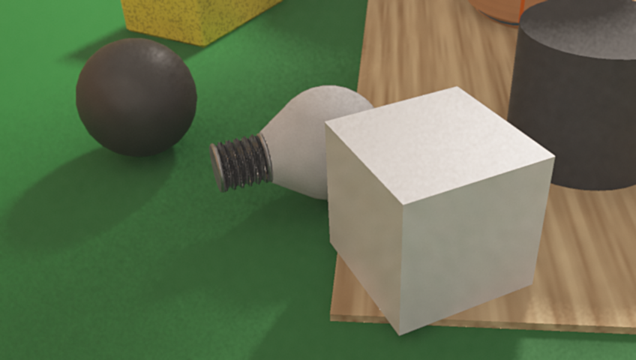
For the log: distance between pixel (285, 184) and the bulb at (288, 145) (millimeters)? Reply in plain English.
The segment joining pixel (285, 184) and the bulb at (288, 145) has a length of 15 millimetres.
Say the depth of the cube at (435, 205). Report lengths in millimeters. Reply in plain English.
The distance between the lens and the cube at (435, 205) is 167 millimetres.
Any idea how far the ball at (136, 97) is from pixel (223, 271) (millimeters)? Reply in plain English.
A string stretched from the ball at (136, 97) to pixel (223, 271) would measure 73 millimetres.
